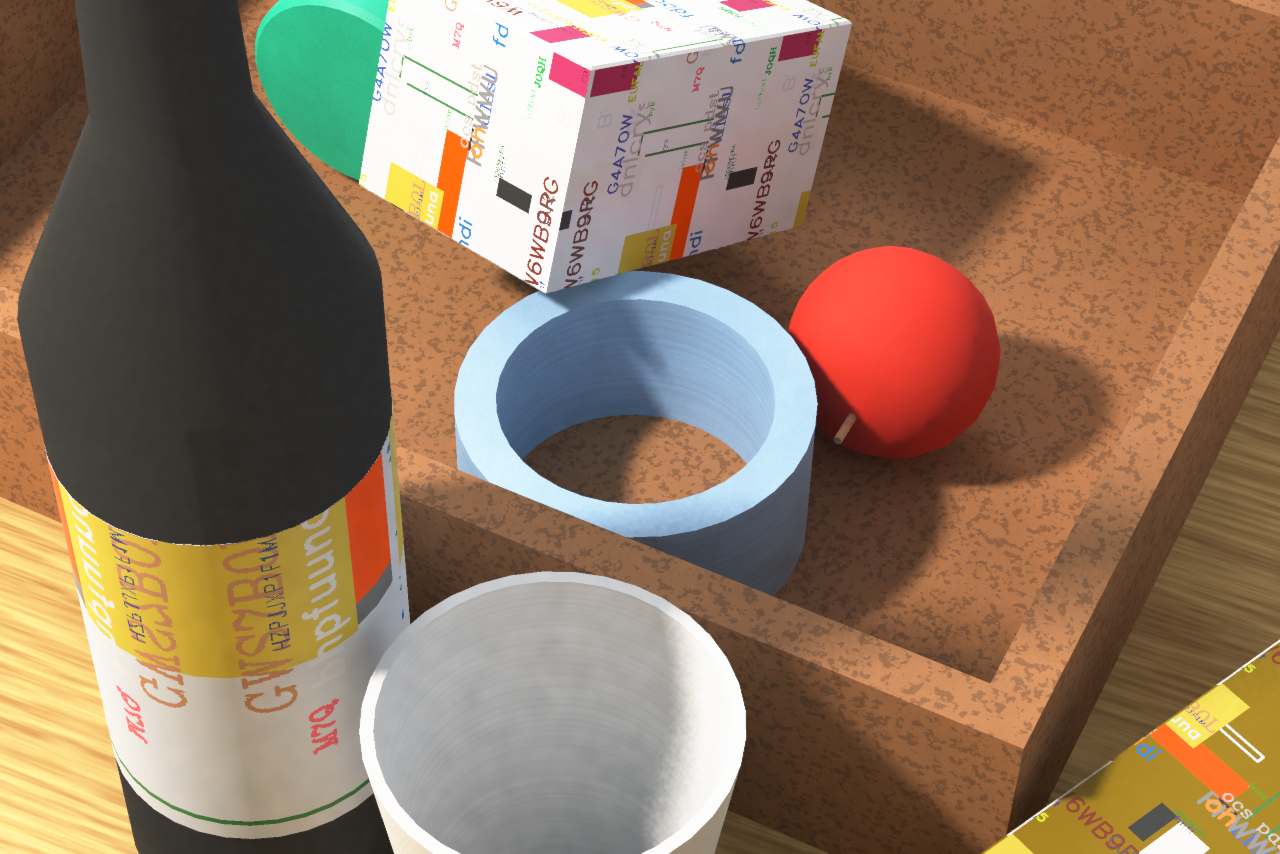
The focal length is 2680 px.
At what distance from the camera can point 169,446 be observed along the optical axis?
0.539 meters

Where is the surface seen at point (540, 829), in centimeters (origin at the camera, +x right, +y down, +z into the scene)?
(-2.5, 10.1, 67.4)

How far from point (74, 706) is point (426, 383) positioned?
14.7 centimetres

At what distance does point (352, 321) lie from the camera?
1.800 feet

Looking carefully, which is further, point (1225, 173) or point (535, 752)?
point (1225, 173)

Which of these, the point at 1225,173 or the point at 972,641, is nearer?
the point at 972,641

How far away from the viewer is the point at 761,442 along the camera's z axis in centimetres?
75.9

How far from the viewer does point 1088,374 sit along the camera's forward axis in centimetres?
80.2

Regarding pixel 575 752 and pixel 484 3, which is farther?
pixel 484 3

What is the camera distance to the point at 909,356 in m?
0.735

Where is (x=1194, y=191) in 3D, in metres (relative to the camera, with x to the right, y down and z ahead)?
(0.177, -0.075, 0.857)

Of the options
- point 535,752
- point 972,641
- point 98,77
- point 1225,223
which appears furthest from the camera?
point 1225,223

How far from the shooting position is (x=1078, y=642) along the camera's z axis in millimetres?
644

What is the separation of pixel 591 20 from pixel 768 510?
0.480 feet

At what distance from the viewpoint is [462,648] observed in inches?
24.53

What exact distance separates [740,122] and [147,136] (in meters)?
0.291

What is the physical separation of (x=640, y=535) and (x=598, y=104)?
4.61 inches

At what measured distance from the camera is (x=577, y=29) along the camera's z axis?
0.732m

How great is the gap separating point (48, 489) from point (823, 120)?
251 mm

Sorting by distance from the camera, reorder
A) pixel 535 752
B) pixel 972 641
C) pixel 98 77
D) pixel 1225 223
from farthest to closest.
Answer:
pixel 1225 223
pixel 972 641
pixel 535 752
pixel 98 77

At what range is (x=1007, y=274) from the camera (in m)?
0.830

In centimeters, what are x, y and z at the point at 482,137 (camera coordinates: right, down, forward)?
(-4.4, -8.0, 74.0)

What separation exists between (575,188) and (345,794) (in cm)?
18.1
